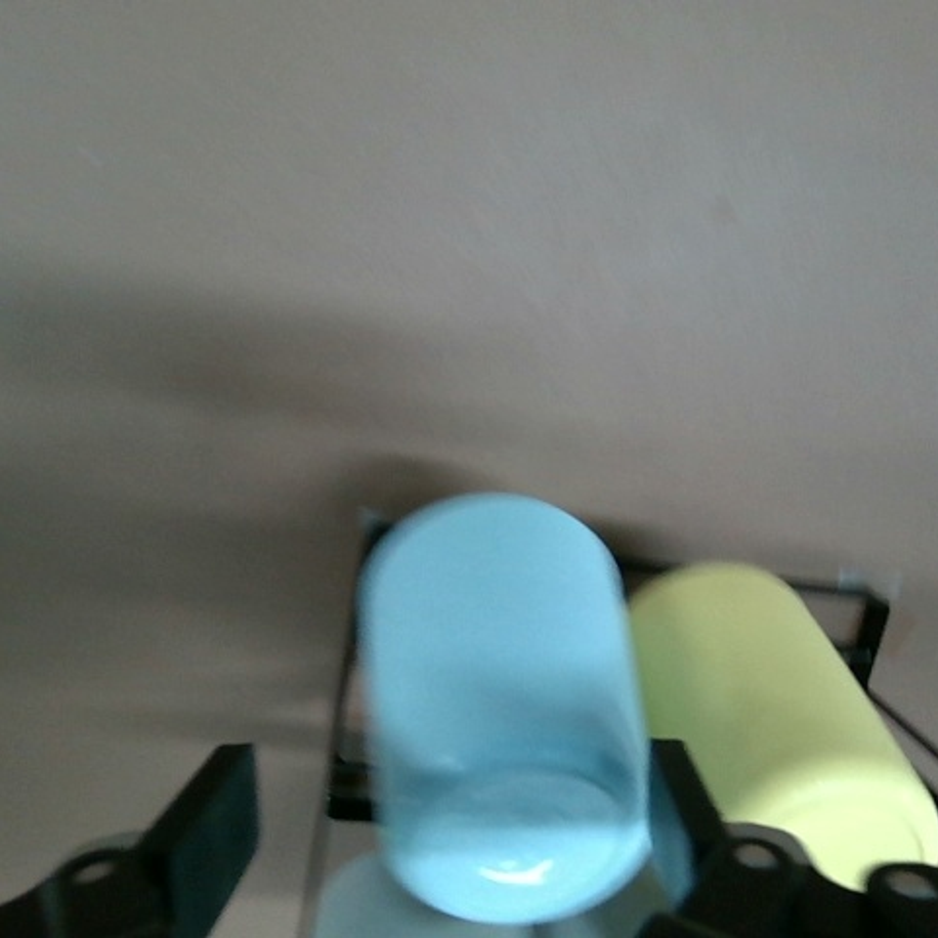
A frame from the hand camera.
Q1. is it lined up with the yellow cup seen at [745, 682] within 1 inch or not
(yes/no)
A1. No.

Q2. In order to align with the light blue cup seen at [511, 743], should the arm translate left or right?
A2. right

